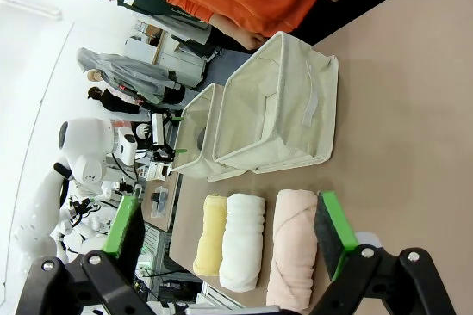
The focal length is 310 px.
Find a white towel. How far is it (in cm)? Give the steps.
Position in the image: (243, 238)
Endpoints: (223, 241), (262, 245)
Size in the image = sqrt((262 - 223)^2 + (245 - 241)^2) = 39 px
Physical size ≈ 8.1 cm
Depth = focal length * physical size / size in the image = 310 * 8.1 / 39 = 64.4 cm
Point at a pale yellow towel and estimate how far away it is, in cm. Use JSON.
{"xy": [208, 259], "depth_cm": 72.5}
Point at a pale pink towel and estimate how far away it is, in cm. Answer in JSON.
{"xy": [295, 238], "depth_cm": 47.3}
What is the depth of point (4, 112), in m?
4.338
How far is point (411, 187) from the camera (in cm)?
37.2
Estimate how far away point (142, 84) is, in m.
2.657
